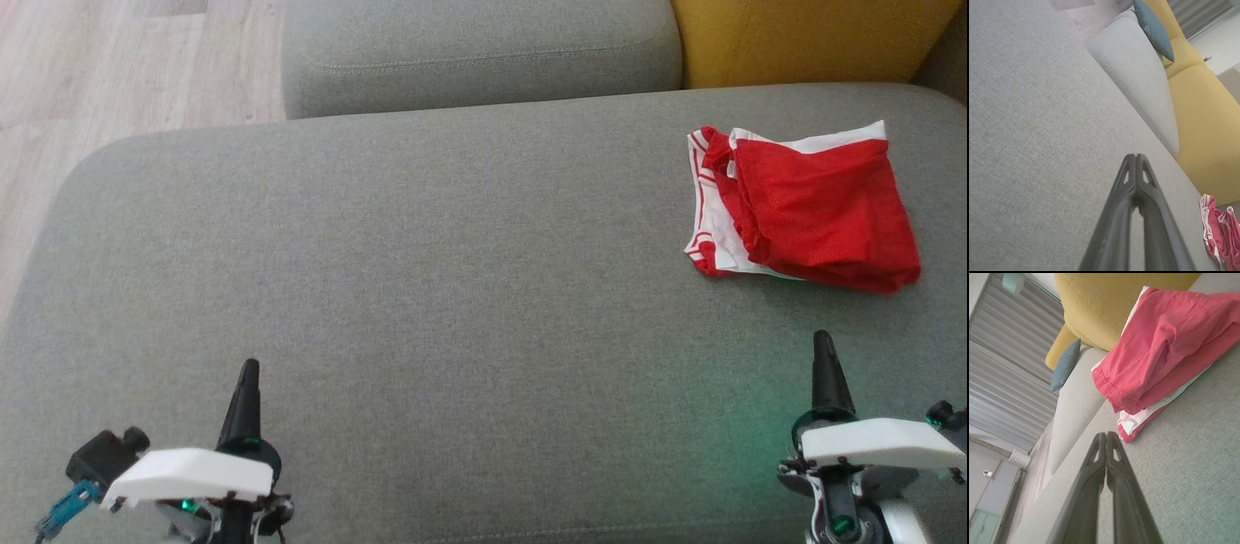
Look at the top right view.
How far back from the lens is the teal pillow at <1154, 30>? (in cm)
150.0

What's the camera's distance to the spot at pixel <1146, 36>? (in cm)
138.1

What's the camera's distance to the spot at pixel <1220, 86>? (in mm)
1089

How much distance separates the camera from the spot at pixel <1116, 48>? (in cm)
66.1

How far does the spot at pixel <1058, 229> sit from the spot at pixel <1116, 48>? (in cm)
63.6

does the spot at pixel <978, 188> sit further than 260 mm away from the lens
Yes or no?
no

